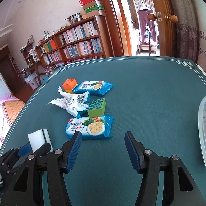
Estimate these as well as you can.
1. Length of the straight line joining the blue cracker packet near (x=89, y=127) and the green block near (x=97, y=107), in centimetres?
~3.9 cm
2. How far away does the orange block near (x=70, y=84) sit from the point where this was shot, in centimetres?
~26.9 cm
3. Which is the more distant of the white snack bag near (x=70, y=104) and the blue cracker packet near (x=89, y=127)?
the white snack bag
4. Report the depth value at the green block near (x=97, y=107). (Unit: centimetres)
~18.4 cm
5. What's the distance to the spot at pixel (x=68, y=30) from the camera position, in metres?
~1.089 m
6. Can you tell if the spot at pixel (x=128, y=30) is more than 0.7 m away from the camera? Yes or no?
yes
